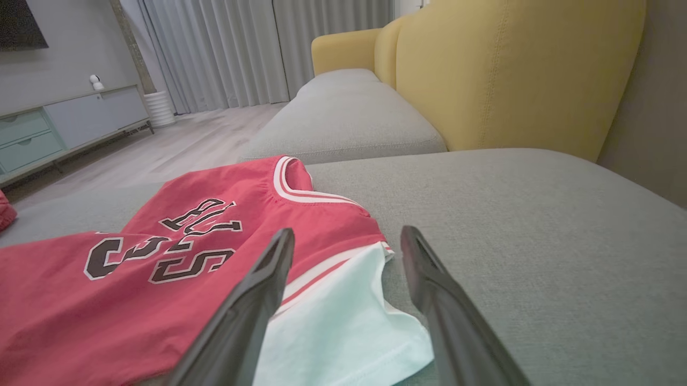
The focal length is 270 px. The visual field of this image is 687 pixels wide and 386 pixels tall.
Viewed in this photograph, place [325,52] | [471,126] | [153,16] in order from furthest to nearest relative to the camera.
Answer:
1. [153,16]
2. [325,52]
3. [471,126]

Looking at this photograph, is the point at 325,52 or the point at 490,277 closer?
the point at 490,277

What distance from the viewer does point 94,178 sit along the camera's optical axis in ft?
5.829

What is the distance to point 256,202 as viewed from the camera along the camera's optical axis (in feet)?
0.982

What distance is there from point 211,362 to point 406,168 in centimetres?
37.6

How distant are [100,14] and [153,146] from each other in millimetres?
1663

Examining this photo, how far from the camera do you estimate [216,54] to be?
333.8 centimetres

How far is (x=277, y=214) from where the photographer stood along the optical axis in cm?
27.1

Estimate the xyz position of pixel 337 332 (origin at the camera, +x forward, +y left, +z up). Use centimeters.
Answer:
(17.9, 0.4, -8.0)

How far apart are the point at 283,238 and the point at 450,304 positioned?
63mm

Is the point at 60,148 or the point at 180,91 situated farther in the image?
the point at 180,91

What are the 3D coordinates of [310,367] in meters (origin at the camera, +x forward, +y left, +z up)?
(0.167, 0.021, -0.097)

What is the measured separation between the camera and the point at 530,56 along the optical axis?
481mm

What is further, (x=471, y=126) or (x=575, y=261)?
(x=471, y=126)

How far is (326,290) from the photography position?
0.193 metres

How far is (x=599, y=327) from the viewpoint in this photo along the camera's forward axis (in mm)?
170

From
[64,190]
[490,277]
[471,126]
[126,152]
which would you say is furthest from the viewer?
[126,152]

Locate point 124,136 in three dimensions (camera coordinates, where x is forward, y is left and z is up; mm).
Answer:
(2841, 2411, 856)

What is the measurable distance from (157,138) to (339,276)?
3.168 meters

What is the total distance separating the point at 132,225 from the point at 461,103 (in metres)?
0.667

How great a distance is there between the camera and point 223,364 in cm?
6.0

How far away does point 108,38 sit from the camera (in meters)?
2.630

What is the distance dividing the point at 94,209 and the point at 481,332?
1.758 feet
